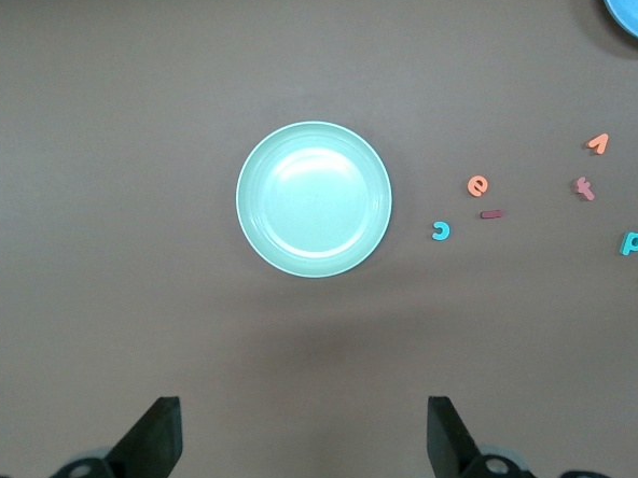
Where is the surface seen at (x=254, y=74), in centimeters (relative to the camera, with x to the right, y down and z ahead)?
(-8.2, -21.0, 54.0)

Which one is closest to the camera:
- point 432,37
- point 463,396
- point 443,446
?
point 443,446

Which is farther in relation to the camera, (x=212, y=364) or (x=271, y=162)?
(x=212, y=364)

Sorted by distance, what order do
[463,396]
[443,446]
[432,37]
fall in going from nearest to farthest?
[443,446]
[432,37]
[463,396]

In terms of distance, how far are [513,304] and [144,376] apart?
52.7cm

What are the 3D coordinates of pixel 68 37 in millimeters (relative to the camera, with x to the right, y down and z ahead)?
(-321, -259, 547)

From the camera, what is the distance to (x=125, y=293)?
58.4 cm

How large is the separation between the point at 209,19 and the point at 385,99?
0.244 m

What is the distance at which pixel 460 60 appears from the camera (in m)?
0.526

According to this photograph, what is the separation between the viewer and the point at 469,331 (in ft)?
1.857

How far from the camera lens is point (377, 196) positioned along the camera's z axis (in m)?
0.536

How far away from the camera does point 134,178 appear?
56.4 cm

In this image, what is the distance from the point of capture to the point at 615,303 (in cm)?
55.2

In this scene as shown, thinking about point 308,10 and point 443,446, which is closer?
point 443,446

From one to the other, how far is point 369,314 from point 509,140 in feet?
0.967

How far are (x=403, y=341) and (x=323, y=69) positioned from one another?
0.377 meters

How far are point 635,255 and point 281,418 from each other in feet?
1.759

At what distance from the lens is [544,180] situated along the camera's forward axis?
538mm

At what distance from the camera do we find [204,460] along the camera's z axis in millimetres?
609

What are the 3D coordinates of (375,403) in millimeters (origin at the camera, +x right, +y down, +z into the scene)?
(81, 234, 585)

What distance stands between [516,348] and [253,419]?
0.385 metres

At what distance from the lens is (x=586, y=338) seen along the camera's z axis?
559mm

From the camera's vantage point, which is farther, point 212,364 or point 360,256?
point 212,364
